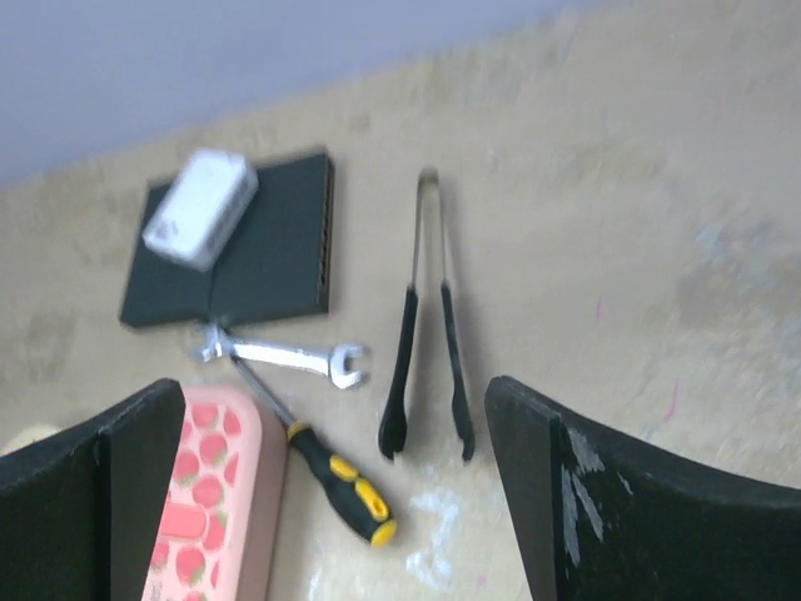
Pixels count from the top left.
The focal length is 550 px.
how far is the wrench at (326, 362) away from the gripper tips
Report lengths in m. Just the number.
0.274

how far do the fingers have to go forward to get to the pink lunch box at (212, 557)
Report lengths in m. Just the number.
0.037

How far are the gripper fingertips from the screwdriver at (356, 500), in m? Just the number.
0.218

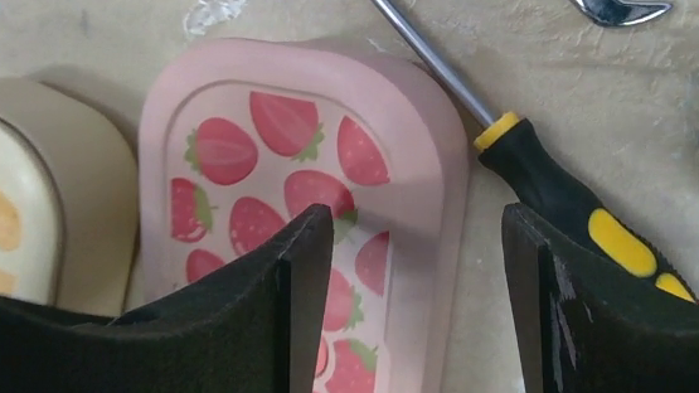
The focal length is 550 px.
how far is the screwdriver away from the gripper tips
Report lengths in m. Just the number.
0.042

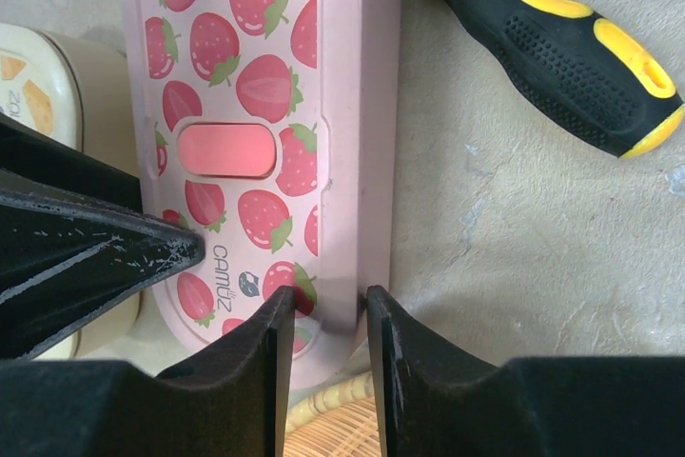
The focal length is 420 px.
how far is the strawberry-print lid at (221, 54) away from the gripper tips
Report lengths in m. Just the number.
0.096

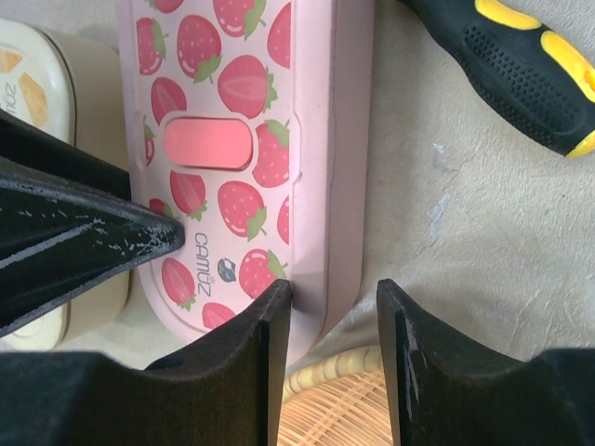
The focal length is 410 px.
how far is the pink lunch box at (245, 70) away from the gripper tips
Report lengths in m. Just the number.
0.088

